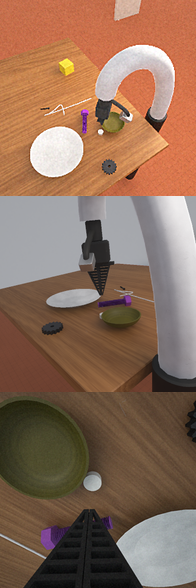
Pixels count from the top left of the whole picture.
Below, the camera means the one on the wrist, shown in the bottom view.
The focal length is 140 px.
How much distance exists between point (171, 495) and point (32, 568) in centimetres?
31.1

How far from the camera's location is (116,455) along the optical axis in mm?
171

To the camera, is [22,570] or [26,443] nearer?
[26,443]

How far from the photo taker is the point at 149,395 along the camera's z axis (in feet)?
0.459

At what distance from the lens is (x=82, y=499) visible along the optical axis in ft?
0.671

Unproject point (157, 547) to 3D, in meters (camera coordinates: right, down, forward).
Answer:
(0.109, 0.106, 0.254)

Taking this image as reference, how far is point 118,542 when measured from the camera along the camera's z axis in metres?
0.222

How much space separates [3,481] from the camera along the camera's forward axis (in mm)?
190

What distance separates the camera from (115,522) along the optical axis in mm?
227

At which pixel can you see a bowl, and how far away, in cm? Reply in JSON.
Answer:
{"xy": [36, 447], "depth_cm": 16.2}

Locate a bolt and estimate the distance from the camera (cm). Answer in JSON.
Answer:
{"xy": [56, 534], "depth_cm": 21.4}

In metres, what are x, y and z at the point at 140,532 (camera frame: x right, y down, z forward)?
(0.069, 0.070, 0.225)

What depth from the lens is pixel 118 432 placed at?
15.8 cm

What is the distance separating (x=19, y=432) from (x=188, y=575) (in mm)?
381

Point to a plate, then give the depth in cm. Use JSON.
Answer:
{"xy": [176, 547], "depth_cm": 25.3}

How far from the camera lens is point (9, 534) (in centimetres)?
24.2

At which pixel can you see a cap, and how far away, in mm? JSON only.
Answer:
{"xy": [92, 481], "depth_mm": 176}

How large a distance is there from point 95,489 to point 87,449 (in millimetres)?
59

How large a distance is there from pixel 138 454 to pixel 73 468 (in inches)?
3.26
